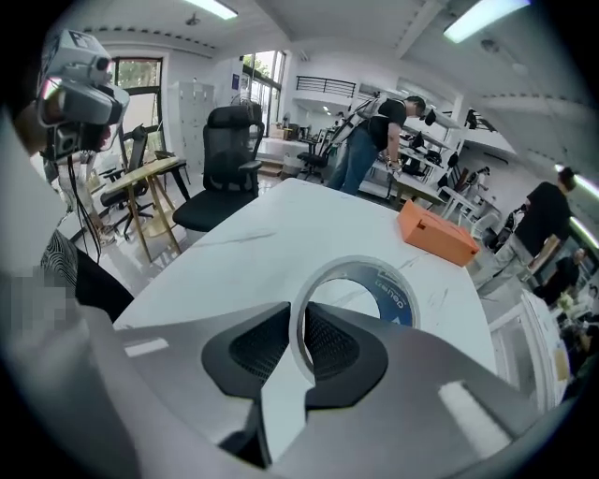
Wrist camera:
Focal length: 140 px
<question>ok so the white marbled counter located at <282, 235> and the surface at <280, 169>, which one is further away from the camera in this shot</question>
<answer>I think the surface at <280, 169>.</answer>
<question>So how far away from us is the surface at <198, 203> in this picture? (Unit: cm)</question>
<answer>Roughly 88.0 cm from the viewpoint.</answer>
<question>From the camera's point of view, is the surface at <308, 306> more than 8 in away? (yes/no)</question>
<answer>no</answer>
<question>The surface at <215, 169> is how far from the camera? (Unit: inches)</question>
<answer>Looks like 38.8 in.</answer>
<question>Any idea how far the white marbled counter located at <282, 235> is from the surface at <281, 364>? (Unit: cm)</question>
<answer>Estimated: 22.5 cm.</answer>
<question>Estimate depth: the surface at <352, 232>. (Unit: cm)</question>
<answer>I'd estimate 34.0 cm.</answer>
